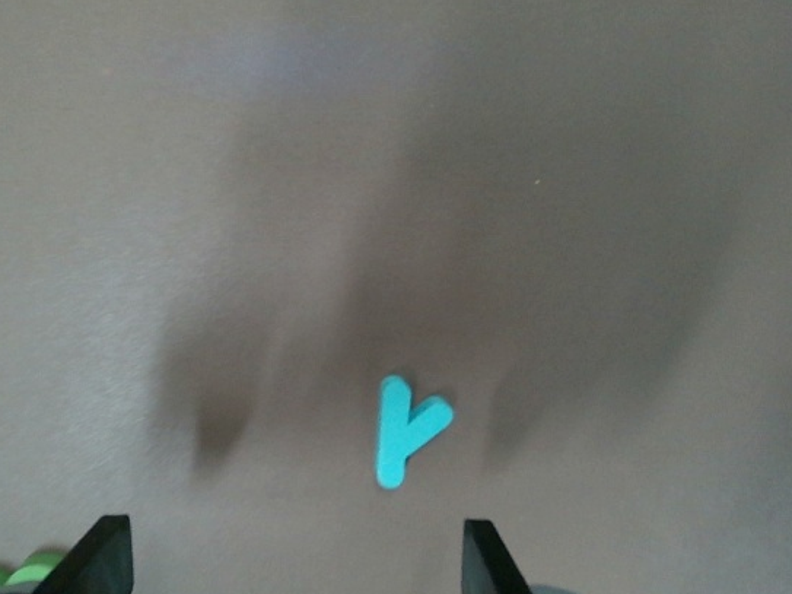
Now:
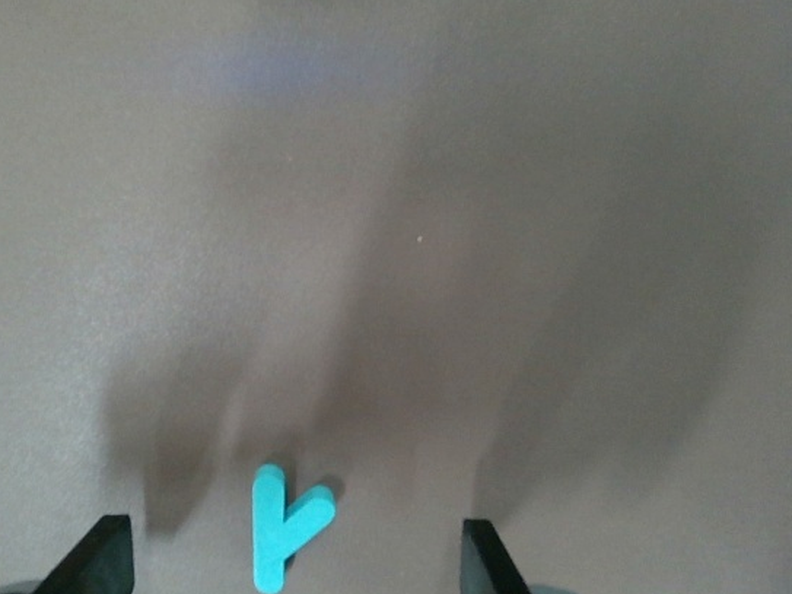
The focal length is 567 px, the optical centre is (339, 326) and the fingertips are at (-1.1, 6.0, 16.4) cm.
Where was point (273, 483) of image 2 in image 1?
[401, 390]
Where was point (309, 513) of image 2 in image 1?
[430, 416]
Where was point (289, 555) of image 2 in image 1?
[411, 453]
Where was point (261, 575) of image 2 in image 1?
[385, 470]
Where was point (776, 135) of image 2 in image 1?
out of view
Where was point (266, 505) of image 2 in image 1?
[393, 409]
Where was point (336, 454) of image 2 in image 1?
[443, 370]
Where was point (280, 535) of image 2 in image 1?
[404, 435]
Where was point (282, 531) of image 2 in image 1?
[405, 432]
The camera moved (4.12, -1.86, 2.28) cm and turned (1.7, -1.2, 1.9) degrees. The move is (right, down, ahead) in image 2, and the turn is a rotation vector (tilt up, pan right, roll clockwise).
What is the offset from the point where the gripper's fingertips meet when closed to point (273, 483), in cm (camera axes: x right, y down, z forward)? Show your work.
Same point in image 1: (401, 390)
Lens distortion: small
Without the rotation = (401, 390) rotated by (-1.7, 1.2, -1.9) degrees = (416, 405)
Parallax in x = 416 - 273 = 143 px
Pixels from centre = 416 - 339 = 77 px
Depth = (focal length × move right - pixels from centre × move ahead) / parallax = (567 × 4.12 - 77 × 2.28) / 143 = (2336.04 - 175.56) / 143 = 2160.48 / 143 = 15.1 cm
Right of the camera = (x - centre x) × depth / focal length = (273 - 339) × 15.1 / 567 = -1.8 cm
Down from the camera = (y - centre y) × depth / focal length = (483 - 326) × 15.1 / 567 = 4.2 cm
Offset = (right, down, depth) - fingertips = (-1.8, 4.2, 15.1) - (-1.1, 6.0, 16.4) = (-0.7, -1.8, -1.3) cm
Between the fingers? no
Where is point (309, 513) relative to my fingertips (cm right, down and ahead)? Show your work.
Same point in image 1: (430, 416)
Lens distortion: small
Without the rotation = (430, 416) rotated by (-1.7, 1.2, -1.9) degrees = (446, 430)
Parallax in x = 446 - 309 = 137 px
Pixels from centre = 446 - 339 = 107 px
Depth = (focal length × move right - pixels from centre × move ahead) / parallax = (567 × 4.12 - 107 × 2.28) / 137 = (2336.04 - 243.96) / 137 = 2092.08 / 137 = 15.3 cm
Right of the camera = (x - centre x) × depth / focal length = (309 - 339) × 15.3 / 567 = -0.8 cm
Down from the camera = (y - centre y) × depth / focal length = (513 - 326) × 15.3 / 567 = 5.0 cm
Offset = (right, down, depth) - fingertips = (-0.8, 5.0, 15.3) - (-1.1, 6.0, 16.4) = (0.3, -1.0, -1.1) cm
Between the fingers? maybe
